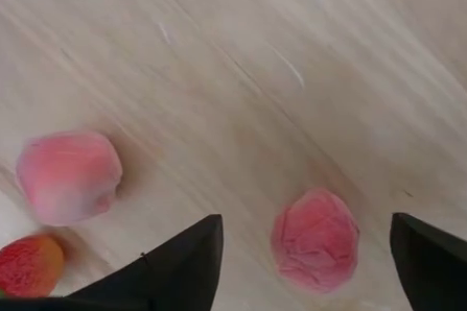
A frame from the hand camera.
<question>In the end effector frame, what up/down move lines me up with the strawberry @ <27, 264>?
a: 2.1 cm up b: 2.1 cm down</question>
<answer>b</answer>
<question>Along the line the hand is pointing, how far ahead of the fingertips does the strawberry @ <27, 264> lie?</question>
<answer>0.8 cm</answer>
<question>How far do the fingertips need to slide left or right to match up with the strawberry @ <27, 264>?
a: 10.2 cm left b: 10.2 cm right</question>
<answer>a</answer>
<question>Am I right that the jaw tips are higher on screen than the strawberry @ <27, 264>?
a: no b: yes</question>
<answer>b</answer>
